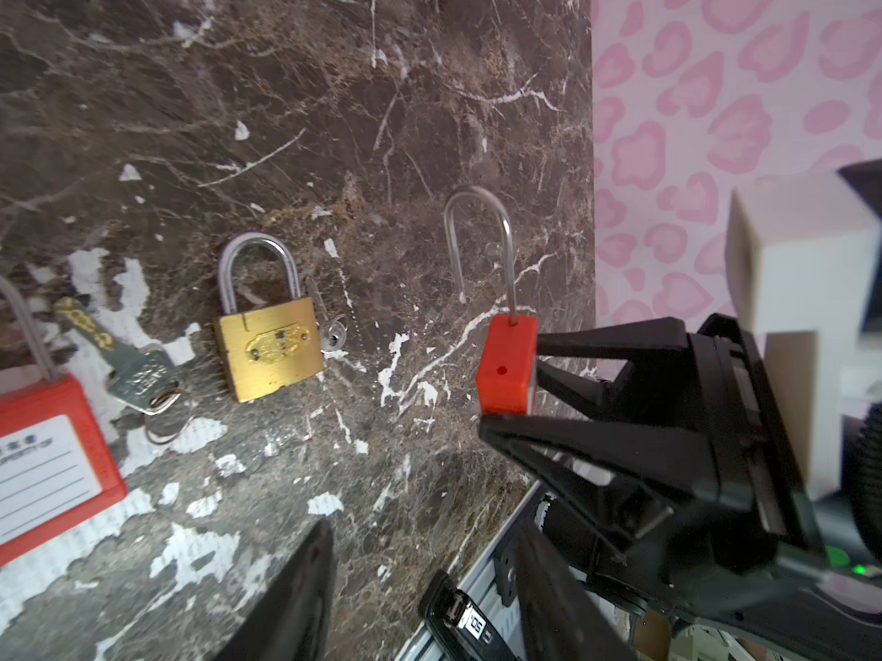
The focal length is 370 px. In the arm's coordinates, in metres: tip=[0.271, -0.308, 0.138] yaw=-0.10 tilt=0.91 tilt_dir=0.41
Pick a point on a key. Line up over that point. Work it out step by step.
Key: at (144, 382)
Spot straight below the gripper: (217, 430)
Offset right in the picture ≈ -0.028 m
Offset up in the picture ≈ 0.027 m
Picture right, in the arm's axes = (cos(yaw), sin(yaw)) = (cos(-0.10), sin(-0.10)) = (0.995, -0.100)
Picture up, in the arm's axes = (-sin(yaw), cos(yaw)) = (0.100, 0.995)
Move = offset right × picture right + offset up × picture up = -0.028 × (0.995, -0.100) + 0.027 × (0.100, 0.995) = (-0.025, 0.030) m
Target = tip + move = (0.271, -0.308) + (-0.025, 0.030) = (0.246, -0.278) m
Length of the move = √((-0.025)² + 0.030²) = 0.039 m
Already lined up (within 0.02 m)? 0.039 ≥ 0.02, so no
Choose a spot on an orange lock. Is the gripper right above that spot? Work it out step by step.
Orange lock: at (15, 466)
Spot straight below the gripper: (217, 430)
Offset right in the picture ≈ -0.065 m
Offset up in the picture ≈ 0.011 m (as if seen from straight overhead; perspective puts the point's pixel below the landing spot)
Picture right, in the arm's axes = (cos(yaw), sin(yaw)) = (cos(-0.10), sin(-0.10)) = (0.995, -0.100)
Picture up, in the arm's axes = (-sin(yaw), cos(yaw)) = (0.100, 0.995)
Move = offset right × picture right + offset up × picture up = -0.065 × (0.995, -0.100) + 0.011 × (0.100, 0.995) = (-0.064, 0.017) m
Target = tip + move = (0.271, -0.308) + (-0.064, 0.017) = (0.207, -0.291) m
Length of the move = √((-0.064)² + 0.017²) = 0.066 m
Lined up (within 0.02 m)? 0.066 ≥ 0.02, so no
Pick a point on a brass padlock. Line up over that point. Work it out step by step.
Brass padlock: at (269, 338)
Spot straight below the gripper: (217, 430)
Offset right in the picture ≈ 0.019 m
Offset up in the picture ≈ 0.042 m
Picture right, in the arm's axes = (cos(yaw), sin(yaw)) = (cos(-0.10), sin(-0.10)) = (0.995, -0.100)
Picture up, in the arm's axes = (-sin(yaw), cos(yaw)) = (0.100, 0.995)
Move = offset right × picture right + offset up × picture up = 0.019 × (0.995, -0.100) + 0.042 × (0.100, 0.995) = (0.023, 0.040) m
Target = tip + move = (0.271, -0.308) + (0.023, 0.040) = (0.294, -0.268) m
Length of the move = √(0.023² + 0.040²) = 0.046 m
Already lined up (within 0.02 m)? 0.046 ≥ 0.02, so no
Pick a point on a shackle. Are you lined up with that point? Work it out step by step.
Shackle: at (254, 237)
Spot straight below the gripper: (217, 430)
Offset right in the picture ≈ 0.015 m
Offset up in the picture ≈ 0.086 m
Picture right, in the arm's axes = (cos(yaw), sin(yaw)) = (cos(-0.10), sin(-0.10)) = (0.995, -0.100)
Picture up, in the arm's axes = (-sin(yaw), cos(yaw)) = (0.100, 0.995)
Move = offset right × picture right + offset up × picture up = 0.015 × (0.995, -0.100) + 0.086 × (0.100, 0.995) = (0.024, 0.084) m
Target = tip + move = (0.271, -0.308) + (0.024, 0.084) = (0.295, -0.224) m
Length of the move = √(0.024² + 0.084²) = 0.087 m
Lined up (within 0.02 m)? 0.087 ≥ 0.02, so no
